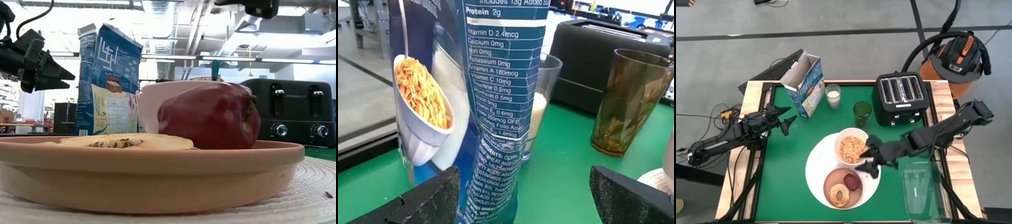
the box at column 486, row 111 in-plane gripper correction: left by 2.0 centimeters, then up by 2.3 centimeters
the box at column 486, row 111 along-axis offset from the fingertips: 3.1 centimeters
